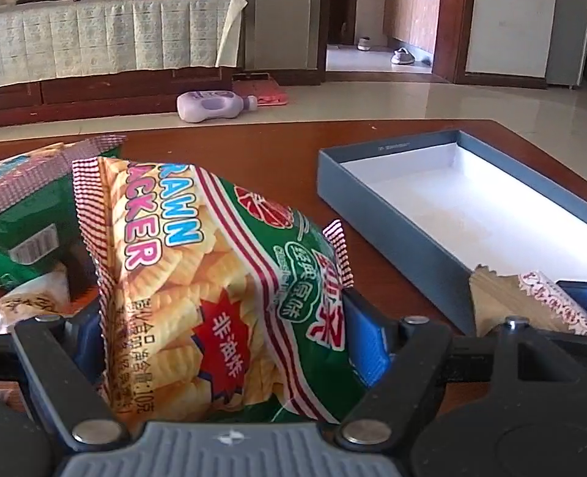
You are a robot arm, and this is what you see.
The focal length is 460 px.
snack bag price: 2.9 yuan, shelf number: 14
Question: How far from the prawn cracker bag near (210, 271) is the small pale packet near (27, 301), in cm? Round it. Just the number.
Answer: 14

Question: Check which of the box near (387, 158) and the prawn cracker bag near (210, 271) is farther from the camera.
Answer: box

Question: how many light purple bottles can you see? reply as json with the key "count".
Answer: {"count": 1}

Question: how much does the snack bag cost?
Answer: 2.9 yuan

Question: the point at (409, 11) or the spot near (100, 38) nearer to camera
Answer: spot near (100, 38)

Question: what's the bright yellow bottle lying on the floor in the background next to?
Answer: the bottle is actually light purple, and it's next to a flat red item.

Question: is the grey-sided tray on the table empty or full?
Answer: the part of it in view looks empty.

